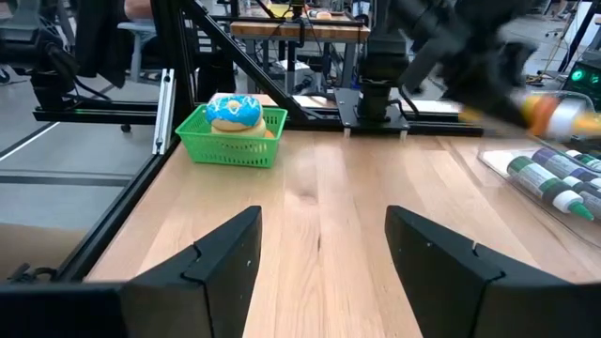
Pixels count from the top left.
At what distance from the camera does the surface at <170, 69> appear?
About 50.4 centimetres

What is the Euclidean distance between the surface at <449, 58> and the surface at <170, 69>?
About 42.0 centimetres

From this vantage point, how far off is the surface at <175, 92>?
About 51.1 centimetres

How distant is the surface at <175, 92> from the surface at <377, 75>?
About 34.5 centimetres

Would you say the surface at <202, 298> is behind the surface at <449, 58>, depth-wise, from the camera's view? Reply YES or NO.
NO

distance camera the surface at <67, 153>
About 188.9 centimetres

